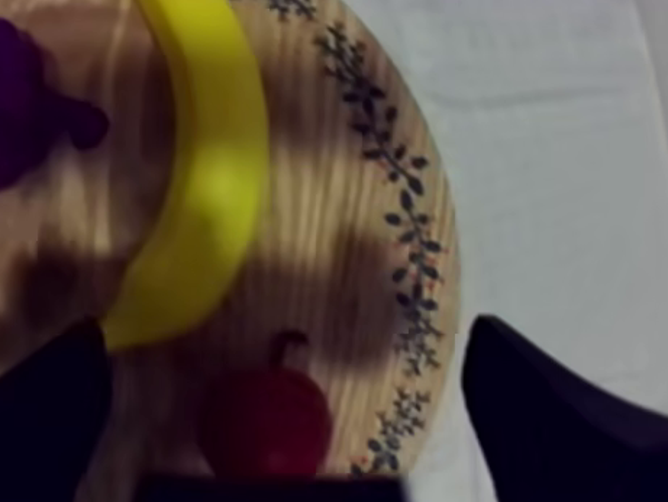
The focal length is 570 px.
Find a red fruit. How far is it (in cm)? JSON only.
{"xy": [267, 421], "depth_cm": 17.2}
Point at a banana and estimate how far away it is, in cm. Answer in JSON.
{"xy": [183, 272], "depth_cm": 17.4}
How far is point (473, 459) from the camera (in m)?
0.26
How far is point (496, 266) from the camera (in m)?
0.26
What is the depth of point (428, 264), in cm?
22.7
